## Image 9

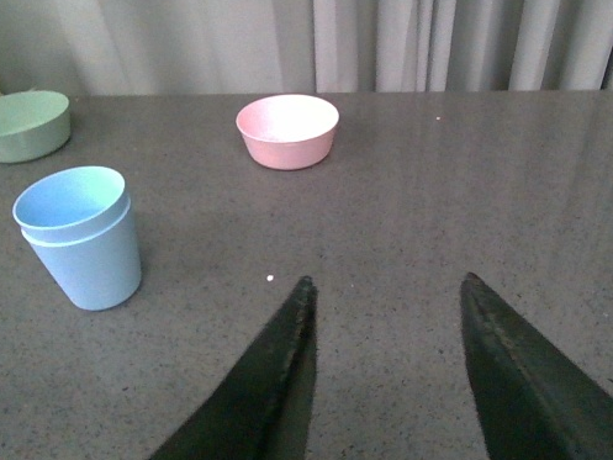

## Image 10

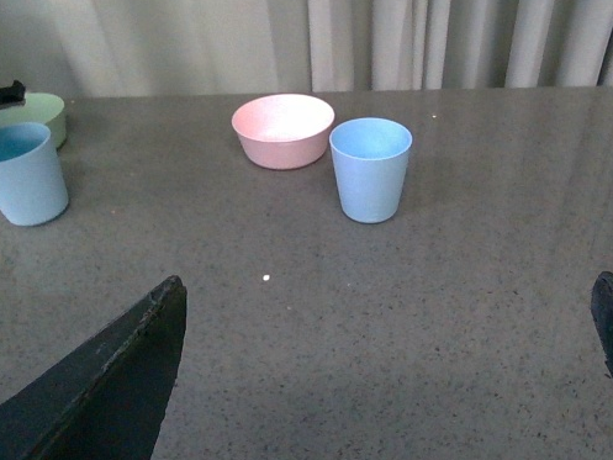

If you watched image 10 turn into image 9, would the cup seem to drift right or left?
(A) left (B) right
A
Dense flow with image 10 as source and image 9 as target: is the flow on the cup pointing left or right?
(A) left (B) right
A
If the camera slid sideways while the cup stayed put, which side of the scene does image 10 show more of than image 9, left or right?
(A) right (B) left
B
